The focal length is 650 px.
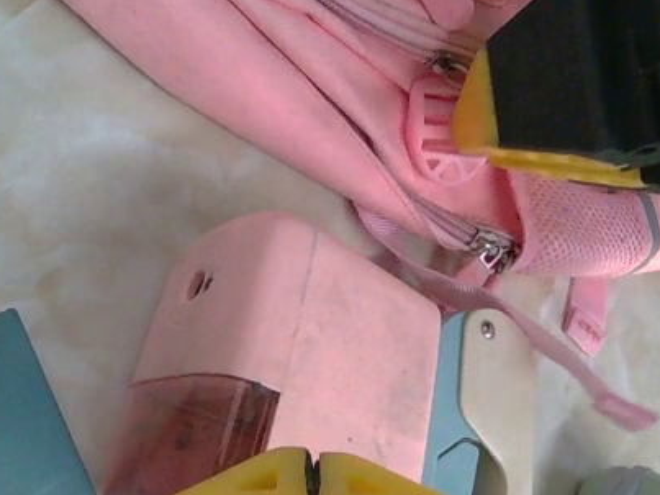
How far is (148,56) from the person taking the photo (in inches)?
7.57

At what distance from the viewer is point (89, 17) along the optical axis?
0.185 metres

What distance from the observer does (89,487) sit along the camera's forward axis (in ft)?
0.485

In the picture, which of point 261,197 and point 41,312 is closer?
point 41,312

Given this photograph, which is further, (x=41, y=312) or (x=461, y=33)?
(x=461, y=33)

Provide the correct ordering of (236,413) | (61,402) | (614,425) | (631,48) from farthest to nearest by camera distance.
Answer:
(614,425), (631,48), (61,402), (236,413)

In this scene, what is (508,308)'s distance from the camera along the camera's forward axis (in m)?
0.232

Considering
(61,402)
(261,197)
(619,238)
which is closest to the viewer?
(61,402)

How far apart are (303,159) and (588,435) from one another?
0.207m

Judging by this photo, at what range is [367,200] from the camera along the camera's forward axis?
23.4 cm

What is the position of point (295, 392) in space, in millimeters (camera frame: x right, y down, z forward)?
(-8, 32, 143)

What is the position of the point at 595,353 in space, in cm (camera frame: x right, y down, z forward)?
(13.7, 5.5, 33.6)

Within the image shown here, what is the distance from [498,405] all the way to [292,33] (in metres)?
0.136

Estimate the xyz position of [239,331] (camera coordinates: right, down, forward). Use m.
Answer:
(-0.020, 0.019, 0.141)

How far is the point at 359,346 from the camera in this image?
158mm

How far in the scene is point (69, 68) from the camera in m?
0.183

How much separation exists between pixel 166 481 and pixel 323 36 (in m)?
0.142

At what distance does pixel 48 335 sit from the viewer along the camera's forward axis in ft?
0.536

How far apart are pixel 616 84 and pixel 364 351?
10.5 centimetres

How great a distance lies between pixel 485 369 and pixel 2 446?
143 millimetres

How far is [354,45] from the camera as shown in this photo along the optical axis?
21.4 cm

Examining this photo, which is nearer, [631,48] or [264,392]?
[264,392]
